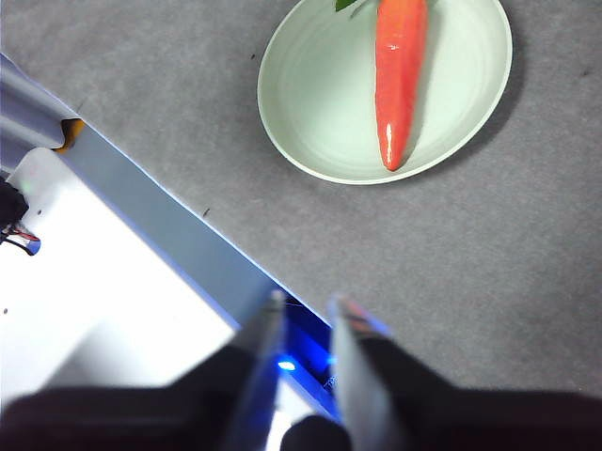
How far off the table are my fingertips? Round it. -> 19 cm
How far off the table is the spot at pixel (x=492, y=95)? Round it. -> 2 cm
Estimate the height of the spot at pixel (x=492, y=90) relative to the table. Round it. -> 2 cm
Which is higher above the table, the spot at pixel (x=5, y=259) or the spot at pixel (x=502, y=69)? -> the spot at pixel (x=502, y=69)
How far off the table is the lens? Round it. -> 31 cm
